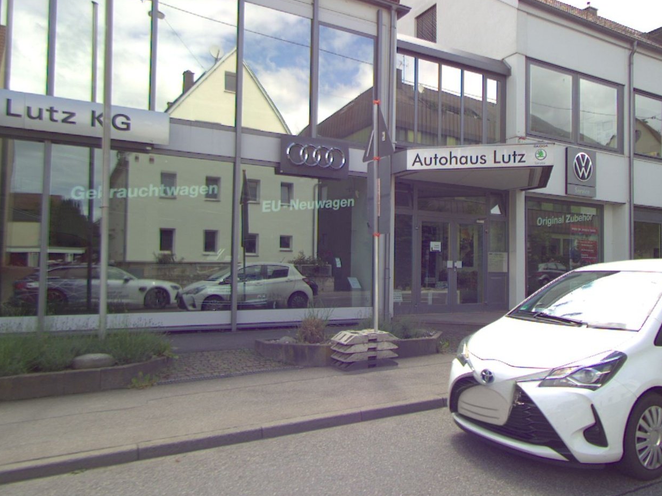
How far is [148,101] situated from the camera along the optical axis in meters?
9.00

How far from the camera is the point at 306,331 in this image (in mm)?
7658

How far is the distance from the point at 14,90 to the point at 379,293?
6.97 m

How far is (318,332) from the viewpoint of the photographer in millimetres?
7918

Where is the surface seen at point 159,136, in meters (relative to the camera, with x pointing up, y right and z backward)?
(1.75, -2.77, -8.82)

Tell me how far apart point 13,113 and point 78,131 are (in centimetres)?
84

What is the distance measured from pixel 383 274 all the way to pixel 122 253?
1567 cm

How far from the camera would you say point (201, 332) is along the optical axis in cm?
860

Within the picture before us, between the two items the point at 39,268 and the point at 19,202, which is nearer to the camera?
the point at 39,268

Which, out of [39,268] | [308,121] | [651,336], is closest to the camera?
[651,336]

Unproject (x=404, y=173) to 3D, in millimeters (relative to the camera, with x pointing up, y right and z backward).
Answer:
(1570, 1621, -11536)

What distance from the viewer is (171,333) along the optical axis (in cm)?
858

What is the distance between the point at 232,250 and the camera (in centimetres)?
959

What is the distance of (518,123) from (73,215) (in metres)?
17.9

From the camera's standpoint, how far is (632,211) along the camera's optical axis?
14917 millimetres

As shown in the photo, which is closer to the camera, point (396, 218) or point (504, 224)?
point (504, 224)

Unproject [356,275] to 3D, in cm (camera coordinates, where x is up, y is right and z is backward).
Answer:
(-57, 57, -1134)

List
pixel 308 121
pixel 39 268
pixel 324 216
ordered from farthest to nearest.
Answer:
1. pixel 324 216
2. pixel 308 121
3. pixel 39 268

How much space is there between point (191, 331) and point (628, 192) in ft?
41.4

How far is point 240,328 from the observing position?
9232 mm

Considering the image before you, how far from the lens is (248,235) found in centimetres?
1982

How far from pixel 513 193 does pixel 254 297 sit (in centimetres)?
671

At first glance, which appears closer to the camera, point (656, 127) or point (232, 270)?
point (232, 270)
